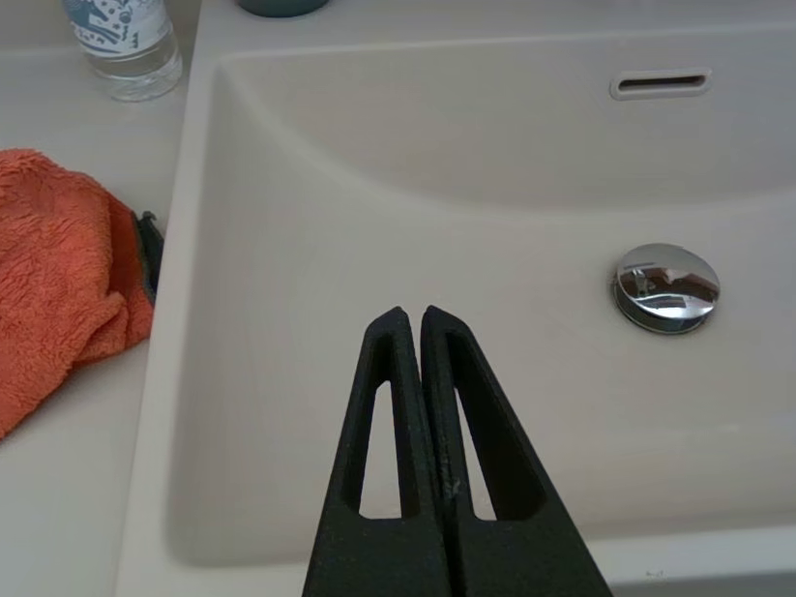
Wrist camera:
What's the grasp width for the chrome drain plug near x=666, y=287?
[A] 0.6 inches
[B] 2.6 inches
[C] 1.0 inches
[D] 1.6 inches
B
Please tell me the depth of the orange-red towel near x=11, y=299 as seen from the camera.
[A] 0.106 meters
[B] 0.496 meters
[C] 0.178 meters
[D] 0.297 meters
D
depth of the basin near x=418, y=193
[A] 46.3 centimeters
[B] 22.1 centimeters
A
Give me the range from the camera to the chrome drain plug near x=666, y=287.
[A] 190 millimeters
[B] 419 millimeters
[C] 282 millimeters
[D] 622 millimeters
B
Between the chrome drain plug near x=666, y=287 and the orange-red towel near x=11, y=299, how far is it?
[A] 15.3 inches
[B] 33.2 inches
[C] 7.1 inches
A
